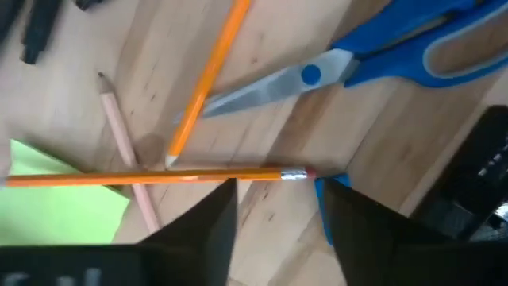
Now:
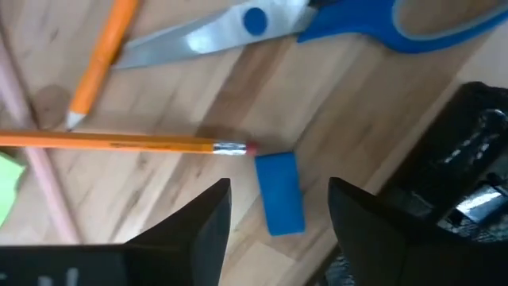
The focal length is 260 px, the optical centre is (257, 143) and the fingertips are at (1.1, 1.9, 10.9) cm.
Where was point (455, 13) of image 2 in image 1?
[475, 54]
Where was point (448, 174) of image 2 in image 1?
[485, 182]
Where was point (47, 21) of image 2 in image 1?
[148, 87]
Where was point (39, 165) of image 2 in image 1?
[140, 197]
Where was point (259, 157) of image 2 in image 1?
[318, 179]
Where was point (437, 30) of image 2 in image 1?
[461, 68]
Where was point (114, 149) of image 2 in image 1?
[196, 181]
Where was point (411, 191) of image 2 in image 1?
[452, 201]
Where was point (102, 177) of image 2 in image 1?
[187, 204]
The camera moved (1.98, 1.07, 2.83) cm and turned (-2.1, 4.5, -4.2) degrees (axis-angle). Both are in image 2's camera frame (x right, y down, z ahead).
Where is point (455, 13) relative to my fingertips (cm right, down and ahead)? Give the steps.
Same point in image 1: (475, 54)
Lens distortion: small
Without the rotation = (475, 54) rotated by (2.1, -4.5, 4.2) degrees = (450, 64)
Parallax in y = 64 - 13 = 51 px
Pixels from centre = 64 - 143 = -79 px
Depth = (focal length * move down - pixels from centre * move ahead) / parallax = (260 * 1.07 - (-79) * 2.83) / 51 = (278.2 - (-223.57)) / 51 = 501.77 / 51 = 9.8 cm
Right of the camera = (x - centre x) * depth / focal length = (455 - 257) * 9.8 / 260 = 7.5 cm
Down from the camera = (y - centre y) * depth / focal length = (13 - 143) * 9.8 / 260 = -4.9 cm
From the fingertips = (right, down, depth) - fingertips = (7.5, -4.9, 9.8) - (1.1, 1.9, 10.9) = (6.4, -6.8, -1.1) cm
Between the fingers? no
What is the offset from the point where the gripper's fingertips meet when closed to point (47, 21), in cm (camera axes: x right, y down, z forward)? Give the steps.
Same point in image 1: (148, 87)
Lens distortion: small
Without the rotation = (148, 87) rotated by (2.1, -4.5, 4.2) degrees = (127, 66)
Parallax in x = 127 - 47 = 80 px
Pixels from centre = 127 - 257 = -130 px
Depth = (focal length * move right - pixels from centre * move ahead) / parallax = (260 * 1.98 - (-130) * 2.83) / 80 = (514.8 - (-367.9)) / 80 = 882.7 / 80 = 11.0 cm
Right of the camera = (x - centre x) * depth / focal length = (47 - 257) * 11.0 / 260 = -8.9 cm
Down from the camera = (y - centre y) * depth / focal length = (21 - 143) * 11.0 / 260 = -5.2 cm
From the fingertips = (right, down, depth) - fingertips = (-8.9, -5.2, 11.0) - (1.1, 1.9, 10.9) = (-10.0, -7.1, 0.1) cm
Between the fingers? no
